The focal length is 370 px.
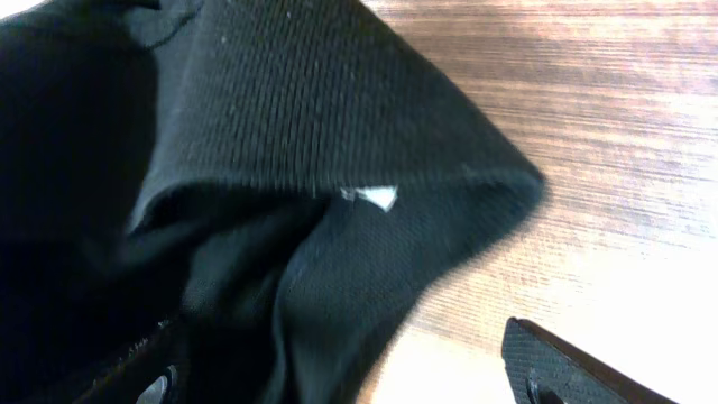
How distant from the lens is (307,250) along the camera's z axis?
0.166 metres

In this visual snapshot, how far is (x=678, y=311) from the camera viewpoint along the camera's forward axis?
0.389ft

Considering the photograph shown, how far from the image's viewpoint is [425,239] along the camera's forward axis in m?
0.144

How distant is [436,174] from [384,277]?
0.068 meters

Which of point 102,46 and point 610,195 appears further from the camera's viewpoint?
point 102,46

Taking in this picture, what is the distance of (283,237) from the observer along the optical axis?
0.555ft

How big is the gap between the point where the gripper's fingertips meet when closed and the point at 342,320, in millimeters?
71

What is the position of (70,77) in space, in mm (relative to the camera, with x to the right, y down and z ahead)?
(-148, -64, 187)

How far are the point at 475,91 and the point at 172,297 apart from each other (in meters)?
0.177

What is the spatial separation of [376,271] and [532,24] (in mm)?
106

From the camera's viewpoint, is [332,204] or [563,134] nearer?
[563,134]

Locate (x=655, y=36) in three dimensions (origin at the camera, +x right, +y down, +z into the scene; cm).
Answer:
(8.9, -4.9, 10.7)

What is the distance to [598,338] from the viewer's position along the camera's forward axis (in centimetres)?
13.0

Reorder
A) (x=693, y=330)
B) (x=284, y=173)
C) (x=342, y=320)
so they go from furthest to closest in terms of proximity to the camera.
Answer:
(x=342, y=320) → (x=693, y=330) → (x=284, y=173)

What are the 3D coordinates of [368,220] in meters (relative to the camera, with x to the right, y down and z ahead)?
(0.005, 0.008, 0.152)

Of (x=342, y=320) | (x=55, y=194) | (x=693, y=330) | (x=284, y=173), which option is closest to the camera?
(x=284, y=173)

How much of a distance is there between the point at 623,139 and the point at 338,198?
10.4 centimetres

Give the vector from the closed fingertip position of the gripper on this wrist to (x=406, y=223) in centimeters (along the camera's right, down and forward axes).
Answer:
(2.1, -2.6, 5.1)

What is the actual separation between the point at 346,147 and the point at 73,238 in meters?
0.181

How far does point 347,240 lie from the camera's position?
6.17 inches

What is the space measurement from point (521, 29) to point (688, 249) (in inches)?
3.49

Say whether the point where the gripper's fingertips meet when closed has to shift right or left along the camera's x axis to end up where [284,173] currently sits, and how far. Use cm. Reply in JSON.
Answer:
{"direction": "left", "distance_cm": 1.7}

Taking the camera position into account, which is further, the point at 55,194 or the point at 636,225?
the point at 55,194

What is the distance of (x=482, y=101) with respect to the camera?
12.9 centimetres

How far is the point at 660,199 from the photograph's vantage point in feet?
0.376

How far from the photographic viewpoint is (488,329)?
145mm

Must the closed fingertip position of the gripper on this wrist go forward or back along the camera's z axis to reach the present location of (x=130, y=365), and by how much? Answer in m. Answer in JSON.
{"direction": "back", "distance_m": 0.027}
